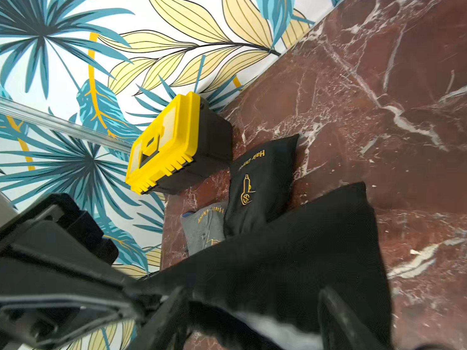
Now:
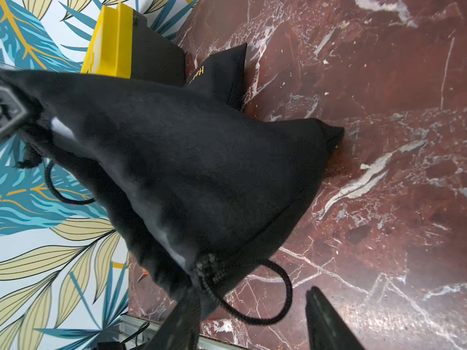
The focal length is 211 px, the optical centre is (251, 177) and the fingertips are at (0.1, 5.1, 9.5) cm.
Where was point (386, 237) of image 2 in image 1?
[440, 316]
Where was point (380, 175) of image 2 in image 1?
[429, 261]
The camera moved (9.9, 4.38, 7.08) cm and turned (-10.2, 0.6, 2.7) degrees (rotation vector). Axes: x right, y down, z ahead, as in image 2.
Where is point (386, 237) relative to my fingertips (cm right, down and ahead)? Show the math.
Match in image 1: (440, 316)
Lens distortion: small
With the camera's turn undone = (440, 316) rotated by (10.2, -0.6, -2.7) degrees = (425, 259)
Disparity in x = 425 - 386 = 39 px
Pixels from centre = 425 - 251 = 174 px
Depth = (focal length * move right - pixels from centre * move ahead) / disparity = (211 * 9.9 - 174 * 7.08) / 39 = (2088.9 - 1231.92) / 39 = 856.98 / 39 = 22.0 cm
Right of the camera ~ 14.1 cm
Down from the camera ~ 5.9 cm
From the fingertips = (right, down, depth) - fingertips = (14.1, 5.9, 22.0) - (0.1, 5.1, 9.5) = (14.0, 0.8, 12.5) cm
Would closing now pinch that exact spot? no
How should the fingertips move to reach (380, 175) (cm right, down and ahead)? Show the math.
Match in image 1: (429, 261)
Lens distortion: small
With the camera's turn undone = (429, 261) rotated by (10.2, -0.6, -2.7) degrees = (419, 212)
Disparity in x = 419 - 380 = 39 px
Pixels from centre = 419 - 251 = 168 px
Depth = (focal length * move right - pixels from centre * move ahead) / disparity = (211 * 9.9 - 168 * 7.08) / 39 = (2088.9 - 1189.44) / 39 = 899.46 / 39 = 23.1 cm
Right of the camera = (x - centre x) * depth / focal length = (380 - 251) * 23.1 / 211 = 14.1 cm
Down from the camera = (y - centre y) * depth / focal length = (175 - 177) * 23.1 / 211 = -0.2 cm
From the fingertips = (right, down, depth) - fingertips = (14.1, -0.2, 23.1) - (0.1, 5.1, 9.5) = (14.0, -5.3, 13.6) cm
Would closing now pinch that exact spot? no
